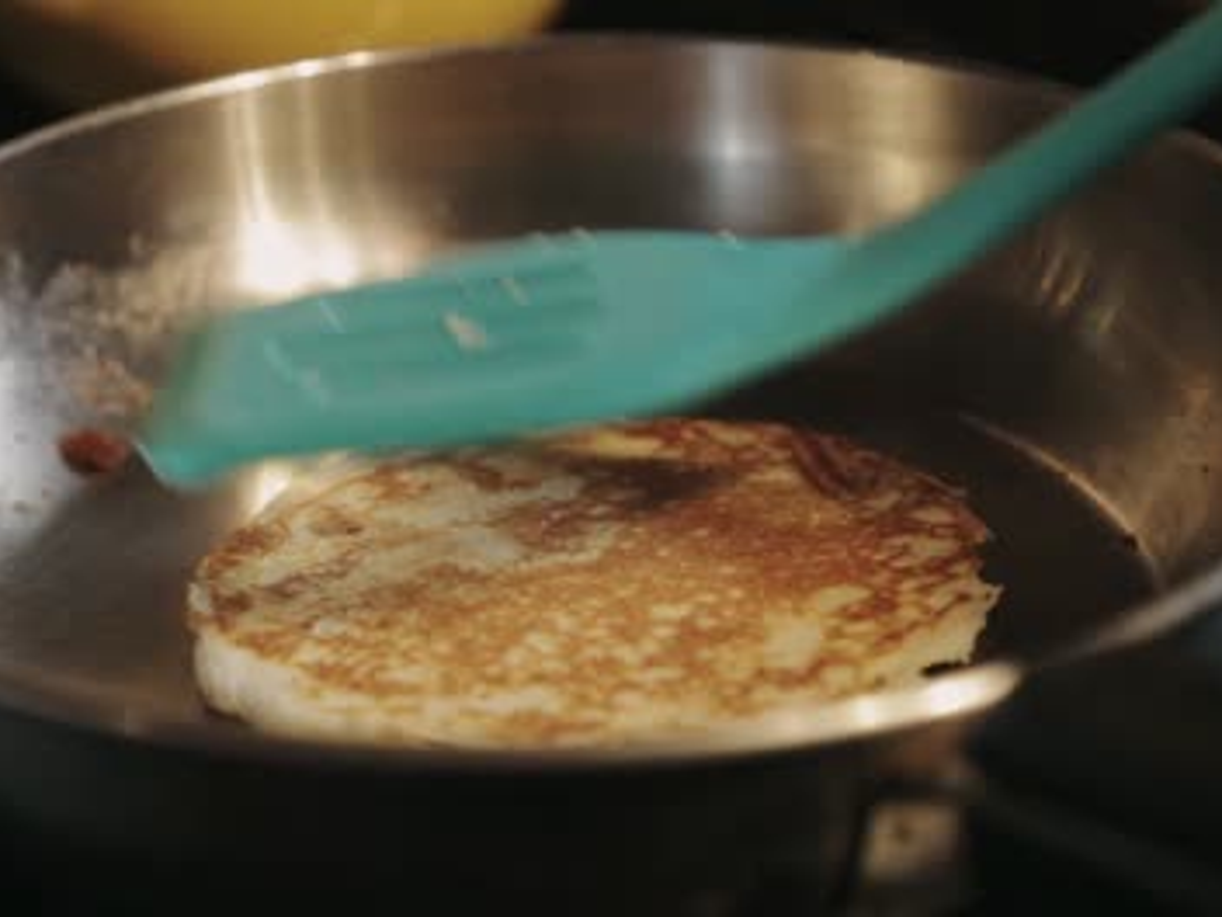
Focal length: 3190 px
[request] depth from camera for the pan bottom
1: 56cm
2: 37cm
[reply] 1
[request] Tell me the distance between the camera and pixel 116,196.
1: 61cm
2: 123cm
3: 248cm
[reply] 1
[request] What is the depth value of the pancake @ 584,588?
1: 26cm
2: 53cm
[reply] 2
[request] Depth of pixel 512,581 from the viewer?
1: 6cm
2: 53cm
3: 26cm
4: 13cm
[reply] 2
[request] How far back from the lens is pixel 626,53?
1: 43cm
2: 89cm
3: 62cm
[reply] 3
[request] Compute the depth of pixel 1150,269 in camera coordinates.
1: 57cm
2: 28cm
[reply] 1
